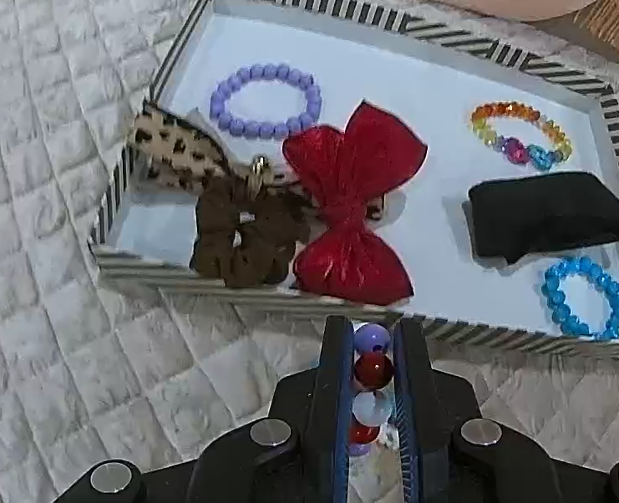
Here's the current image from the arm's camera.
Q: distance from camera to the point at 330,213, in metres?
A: Roughly 0.259 m
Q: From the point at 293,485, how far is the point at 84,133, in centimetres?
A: Roughly 28.9 cm
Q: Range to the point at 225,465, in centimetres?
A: Roughly 7.2 cm
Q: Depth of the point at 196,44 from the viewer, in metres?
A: Roughly 0.337 m
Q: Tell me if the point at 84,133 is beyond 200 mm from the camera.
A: Yes
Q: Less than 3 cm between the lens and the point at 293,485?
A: No
